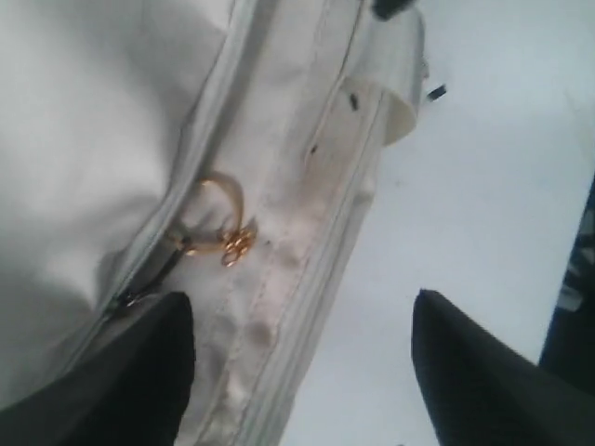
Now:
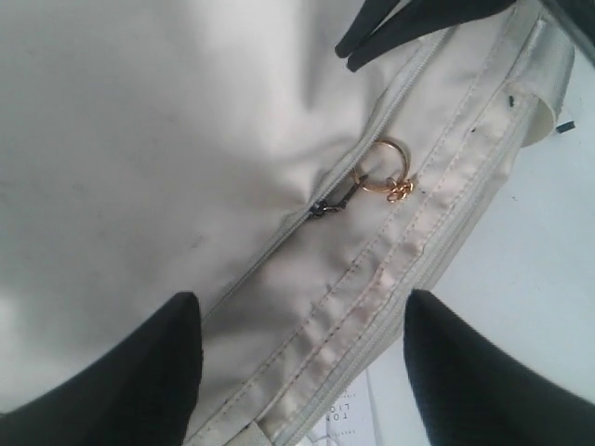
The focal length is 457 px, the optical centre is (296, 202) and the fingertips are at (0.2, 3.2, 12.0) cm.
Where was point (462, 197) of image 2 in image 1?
[316, 247]
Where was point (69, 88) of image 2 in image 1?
out of view
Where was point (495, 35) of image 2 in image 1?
[319, 6]
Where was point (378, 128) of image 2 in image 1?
[192, 172]
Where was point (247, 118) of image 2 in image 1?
out of view
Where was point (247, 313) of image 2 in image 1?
out of view
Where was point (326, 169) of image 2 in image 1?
[118, 249]
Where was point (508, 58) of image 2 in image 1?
[338, 42]
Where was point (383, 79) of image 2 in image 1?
[186, 93]
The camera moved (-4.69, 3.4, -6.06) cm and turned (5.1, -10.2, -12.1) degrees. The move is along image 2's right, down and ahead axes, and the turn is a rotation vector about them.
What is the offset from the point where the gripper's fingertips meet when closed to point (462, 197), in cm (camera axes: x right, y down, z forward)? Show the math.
Match in image 1: (316, 247)
Lens distortion: small
Without the rotation = (316, 247) rotated by (-5.1, 10.2, 12.1) degrees = (385, 302)
Shift in y = 302 − 197 = 105 px
Pixels from centre = 302 − 202 = 100 px
Depth = (focal length × move down − pixels from centre × move ahead) / shift = (457 × 3.4 − 100 × (-6.06)) / 105 = (1553.8 − (-606)) / 105 = 2159.8 / 105 = 20.6 cm
Right of the camera = (x − centre x) × depth / focal length = (462 − 296) × 20.6 / 457 = 7.5 cm
Down from the camera = (y − centre y) × depth / focal length = (197 − 202) × 20.6 / 457 = -0.2 cm
From the fingertips = (right, down, depth) − fingertips = (7.5, -0.2, 20.6) − (0.2, 3.2, 12.0) = (7.3, -3.4, 8.6) cm
Would closing now pinch that exact spot? no
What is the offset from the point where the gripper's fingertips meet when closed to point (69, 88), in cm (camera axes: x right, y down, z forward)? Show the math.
Match in image 1: out of view, so can't triangulate
Estimated depth ≈ 20.0 cm
Right of the camera ≈ -9.8 cm
Down from the camera ≈ -4.9 cm
From the fingertips = (right, down, depth) − fingertips = (-9.8, -4.9, 20.0) − (0.2, 3.2, 12.0) = (-10.0, -8.1, 8.0) cm
Would closing now pinch that exact spot? no
